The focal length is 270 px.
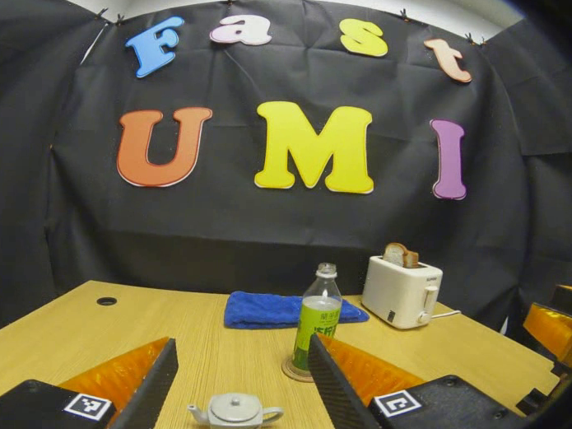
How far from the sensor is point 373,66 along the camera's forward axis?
76.6 cm

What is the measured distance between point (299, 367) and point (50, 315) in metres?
0.538

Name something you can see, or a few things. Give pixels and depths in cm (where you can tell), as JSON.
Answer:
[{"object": "folded blue towel", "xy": [281, 310], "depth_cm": 58.9}, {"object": "wooden table", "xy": [83, 327], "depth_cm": 36.7}, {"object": "water bottle", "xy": [316, 319]}, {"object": "small grey teapot", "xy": [236, 416], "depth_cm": 18.5}, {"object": "white toaster", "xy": [401, 291], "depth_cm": 53.4}, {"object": "round coaster", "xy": [293, 371], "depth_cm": 36.0}]

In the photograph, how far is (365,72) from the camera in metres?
0.764

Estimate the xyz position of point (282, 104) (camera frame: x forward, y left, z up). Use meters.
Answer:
(0.743, -0.002, 0.379)

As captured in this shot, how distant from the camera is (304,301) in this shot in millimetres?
353

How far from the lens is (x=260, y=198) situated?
72.9cm

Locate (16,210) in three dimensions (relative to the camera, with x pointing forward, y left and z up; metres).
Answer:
(0.475, 0.797, 0.040)

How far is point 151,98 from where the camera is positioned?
2.377ft

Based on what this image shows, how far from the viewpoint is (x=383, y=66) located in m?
0.768

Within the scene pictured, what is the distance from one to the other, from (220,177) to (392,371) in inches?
27.66

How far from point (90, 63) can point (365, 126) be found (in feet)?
3.502

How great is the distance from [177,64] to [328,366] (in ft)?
3.332

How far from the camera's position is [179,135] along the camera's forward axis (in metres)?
0.726

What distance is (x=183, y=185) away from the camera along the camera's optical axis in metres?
0.713

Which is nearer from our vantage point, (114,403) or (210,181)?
(114,403)

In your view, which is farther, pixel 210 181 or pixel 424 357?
pixel 210 181

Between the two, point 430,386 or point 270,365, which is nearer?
point 430,386
